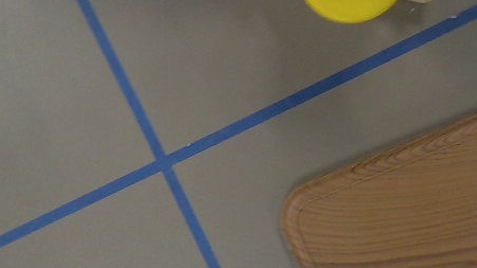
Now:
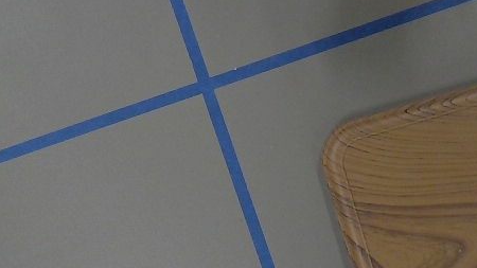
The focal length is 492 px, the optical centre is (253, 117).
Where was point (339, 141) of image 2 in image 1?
[292, 205]
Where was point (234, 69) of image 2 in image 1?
[188, 145]
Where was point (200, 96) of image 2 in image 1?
[160, 174]
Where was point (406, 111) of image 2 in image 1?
[352, 170]
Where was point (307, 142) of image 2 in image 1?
[265, 207]
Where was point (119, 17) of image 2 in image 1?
[78, 110]
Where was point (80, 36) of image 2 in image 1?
[46, 131]
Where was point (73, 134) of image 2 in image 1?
[51, 221]
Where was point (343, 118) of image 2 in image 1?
[296, 181]
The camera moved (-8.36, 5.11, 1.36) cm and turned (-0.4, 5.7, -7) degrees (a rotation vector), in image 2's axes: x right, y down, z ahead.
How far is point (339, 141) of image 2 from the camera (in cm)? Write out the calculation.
Match in image 1: (292, 205)
Lens distortion: small
Corrected for the turn = (292, 205) rotated by (0.4, -5.7, 7) degrees = (232, 202)
Disparity in x = 232 - 339 = -107 px
Pixels from centre = 232 - 253 = -21 px
Depth = (focal length · move right - pixels from centre · move ahead) / disparity = (492 · (-8.36) - (-21) · 1.36) / (-107) = (-4113.12 - (-28.56)) / (-107) = -4084.56 / (-107) = 38.2 cm
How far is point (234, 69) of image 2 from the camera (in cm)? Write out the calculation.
Match in image 1: (188, 145)
Lens distortion: small
Corrected for the turn = (188, 145) rotated by (0.4, -5.7, 7) degrees = (135, 131)
Disparity in x = 135 - 234 = -99 px
Pixels from centre = 135 - 253 = -118 px
Depth = (focal length · move right - pixels from centre · move ahead) / disparity = (492 · (-8.36) - (-118) · 1.36) / (-99) = (-4113.12 - (-160.48)) / (-99) = -3952.64 / (-99) = 39.9 cm
